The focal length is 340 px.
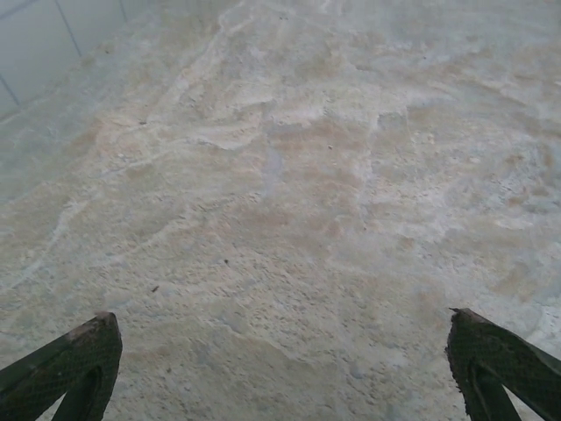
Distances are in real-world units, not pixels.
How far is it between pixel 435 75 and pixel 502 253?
0.15m

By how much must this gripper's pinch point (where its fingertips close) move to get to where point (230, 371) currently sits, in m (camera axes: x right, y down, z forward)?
(-0.019, 0.024, 0.027)

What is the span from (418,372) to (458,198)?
92 millimetres

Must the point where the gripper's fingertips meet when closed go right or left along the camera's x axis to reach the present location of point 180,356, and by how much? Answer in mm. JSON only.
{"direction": "left", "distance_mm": 38}

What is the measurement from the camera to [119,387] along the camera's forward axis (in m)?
0.12

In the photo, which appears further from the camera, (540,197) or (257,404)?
(540,197)

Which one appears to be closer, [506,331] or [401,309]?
[506,331]

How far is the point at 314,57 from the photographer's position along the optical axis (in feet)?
0.88

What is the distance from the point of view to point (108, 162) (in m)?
0.19

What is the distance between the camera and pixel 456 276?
14.6 cm

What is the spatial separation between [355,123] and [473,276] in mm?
113

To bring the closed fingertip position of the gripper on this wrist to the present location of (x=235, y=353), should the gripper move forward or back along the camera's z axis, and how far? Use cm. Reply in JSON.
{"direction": "forward", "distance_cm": 3.1}

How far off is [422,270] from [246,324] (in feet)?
0.26

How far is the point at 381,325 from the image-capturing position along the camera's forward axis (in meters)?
0.13

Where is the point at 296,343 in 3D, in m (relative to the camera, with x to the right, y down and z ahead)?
(0.006, 0.049, 0.128)

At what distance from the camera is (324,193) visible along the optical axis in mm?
176

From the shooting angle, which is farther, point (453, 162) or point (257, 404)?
point (453, 162)

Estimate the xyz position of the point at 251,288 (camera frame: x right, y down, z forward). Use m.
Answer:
(-0.012, 0.032, 0.143)

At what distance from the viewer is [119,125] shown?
213 mm

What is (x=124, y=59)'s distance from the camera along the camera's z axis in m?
0.27

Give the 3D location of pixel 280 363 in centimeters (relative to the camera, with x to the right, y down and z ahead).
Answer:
(0.1, 5.5, 12.4)

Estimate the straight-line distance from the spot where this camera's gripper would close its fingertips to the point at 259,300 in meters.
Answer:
0.04

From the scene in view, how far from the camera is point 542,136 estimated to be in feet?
0.67

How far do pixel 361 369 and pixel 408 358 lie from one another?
0.060ft

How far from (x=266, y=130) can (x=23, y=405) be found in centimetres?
17.5

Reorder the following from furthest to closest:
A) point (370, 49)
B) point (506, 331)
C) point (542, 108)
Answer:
1. point (370, 49)
2. point (542, 108)
3. point (506, 331)

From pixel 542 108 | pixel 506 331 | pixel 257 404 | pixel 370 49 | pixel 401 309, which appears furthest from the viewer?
pixel 370 49
